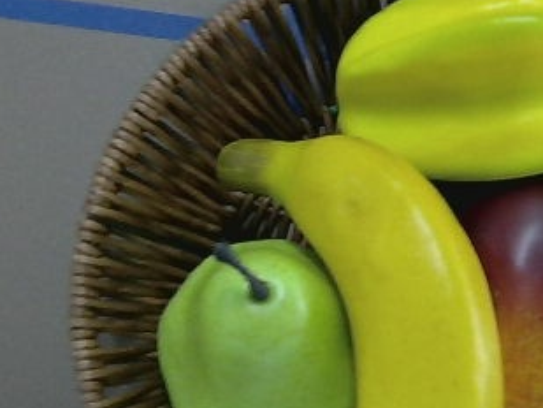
<question>I need to know if the point at 283,345 is closer than 0.09 metres to the camera. (yes/no)</question>
<answer>no</answer>
<question>depth of the point at 361,102</question>
<answer>It's 0.234 metres away.</answer>
<question>Give me the depth of the starfruit at 499,74.</question>
<answer>Somewhere near 0.216 metres.</answer>
<question>Distance of the pear at 257,375 from the lens?</question>
<answer>The depth is 0.200 metres.</answer>
<question>Which of these two is further from the camera: the point at 136,317, the point at 401,382?</question>
<answer>The point at 136,317.</answer>
